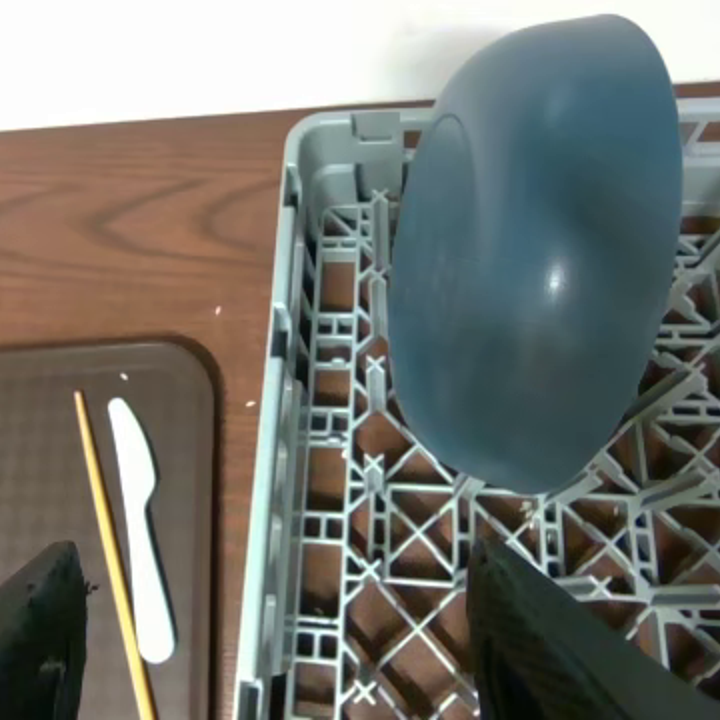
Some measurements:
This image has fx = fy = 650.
Question: If you want to line up with the large dark blue plate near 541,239, is it a left or a right move?
Answer: Right, I think.

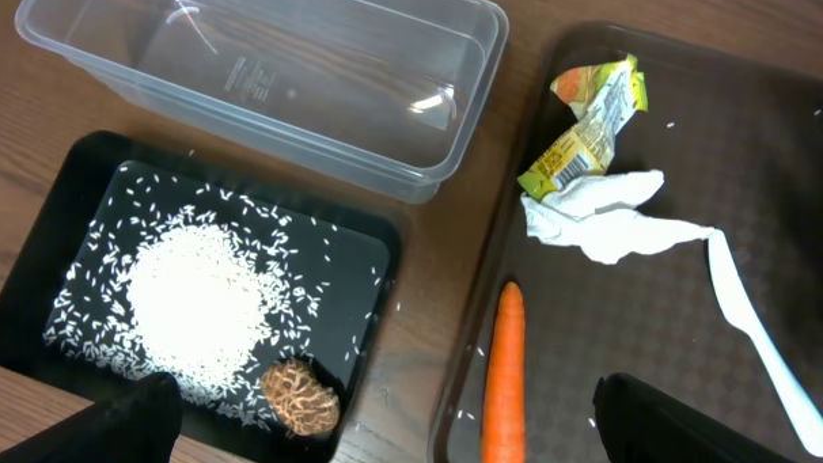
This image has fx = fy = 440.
Question: If you want to line up with the black tray near 10,295, is it a left or a right move?
Answer: Left, I think.

